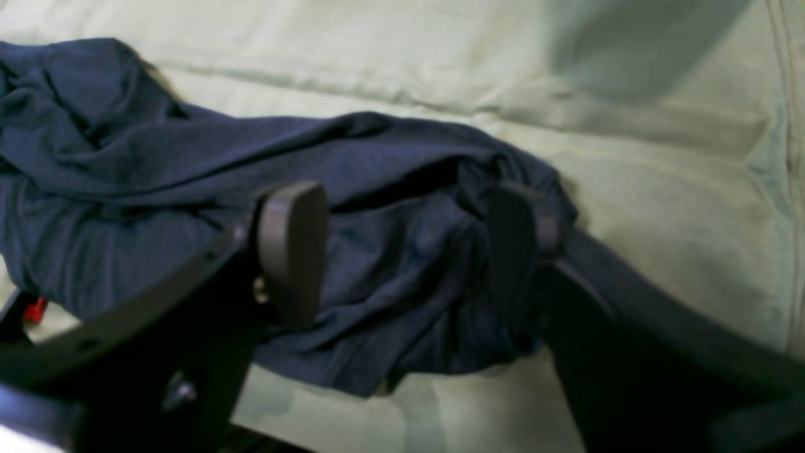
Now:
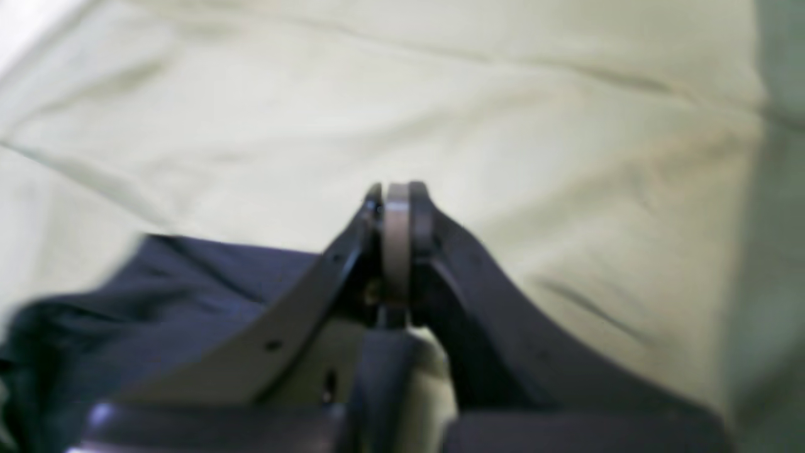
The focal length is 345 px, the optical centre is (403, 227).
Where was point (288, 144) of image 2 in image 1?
out of view
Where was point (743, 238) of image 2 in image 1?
out of view
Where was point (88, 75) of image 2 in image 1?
out of view
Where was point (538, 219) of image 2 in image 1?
out of view
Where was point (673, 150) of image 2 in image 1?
out of view
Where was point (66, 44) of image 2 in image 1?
out of view
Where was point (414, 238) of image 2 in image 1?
moved
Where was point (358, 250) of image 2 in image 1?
on the gripper
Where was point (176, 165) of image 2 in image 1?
out of view
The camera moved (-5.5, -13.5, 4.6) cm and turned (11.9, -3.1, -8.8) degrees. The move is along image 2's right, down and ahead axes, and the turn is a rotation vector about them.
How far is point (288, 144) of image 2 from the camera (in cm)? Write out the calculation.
In image 1: out of view, so can't triangulate
Depth by eye ≈ 28.5 cm
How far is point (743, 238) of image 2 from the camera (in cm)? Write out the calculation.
In image 1: out of view, so can't triangulate
Depth by eye ≈ 19.8 cm
